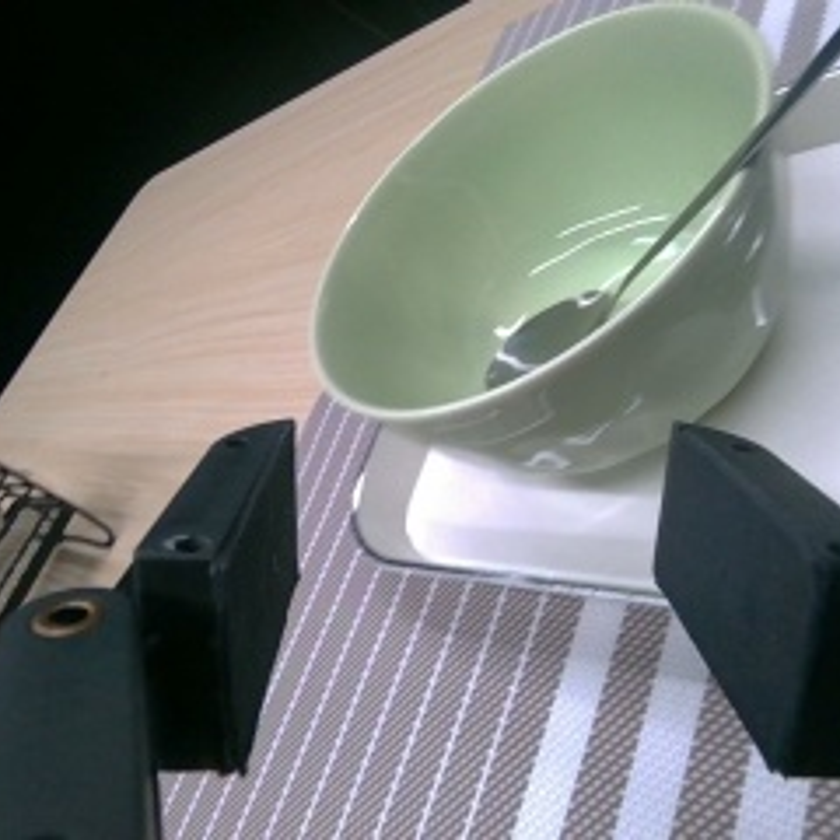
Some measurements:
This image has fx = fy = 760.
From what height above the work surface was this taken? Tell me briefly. The lens's height over the work surface is 16.6 cm.
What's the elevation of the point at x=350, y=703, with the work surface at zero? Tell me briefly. The point at x=350, y=703 is 0.0 cm above the work surface.
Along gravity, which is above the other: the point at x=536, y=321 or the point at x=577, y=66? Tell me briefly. Of the point at x=536, y=321 and the point at x=577, y=66, the point at x=577, y=66 is higher.
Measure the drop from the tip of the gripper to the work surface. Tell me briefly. The fingertips are 9.1 cm off the work surface.
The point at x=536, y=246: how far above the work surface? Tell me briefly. Relative to the work surface, the height of the point at x=536, y=246 is 3.1 cm.
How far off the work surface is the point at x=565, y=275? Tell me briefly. Relative to the work surface, the height of the point at x=565, y=275 is 2.2 cm.
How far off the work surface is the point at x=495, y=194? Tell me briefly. Measured up from the work surface, the point at x=495, y=194 is at 5.0 cm.
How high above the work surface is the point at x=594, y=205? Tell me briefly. The point at x=594, y=205 is 3.3 cm above the work surface.
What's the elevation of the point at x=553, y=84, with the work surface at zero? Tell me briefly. Measured up from the work surface, the point at x=553, y=84 is at 6.5 cm.
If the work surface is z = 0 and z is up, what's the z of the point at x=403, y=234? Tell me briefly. Relative to the work surface, the height of the point at x=403, y=234 is 6.1 cm.
